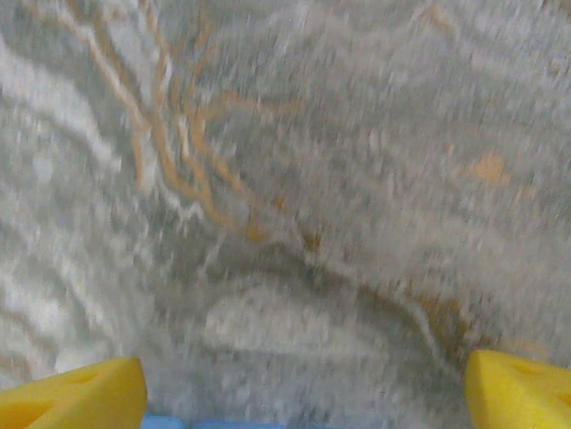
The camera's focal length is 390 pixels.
(1) Roughly how far is the point at <362, 234> from the point at <73, 307> in the actual scene?
[1] 8.2 cm
[2] 2.2 cm
[3] 15.8 cm
[4] 4.3 cm
Solution: [1] 8.2 cm
(2) Tell me how far into the scene the point at <523, 88> sits, measured from the camera.
[1] 9.5 cm
[2] 19.0 cm
[3] 4.8 cm
Solution: [1] 9.5 cm
(3) dist the point at <158, 311> to the point at <359, 204>?
[1] 3.6 cm
[2] 6.2 cm
[3] 2.1 cm
Solution: [2] 6.2 cm
(4) the depth at the point at <11, 407>?
[1] 3.5 cm
[2] 7.2 cm
[3] 14.9 cm
[4] 30.9 cm
Solution: [2] 7.2 cm
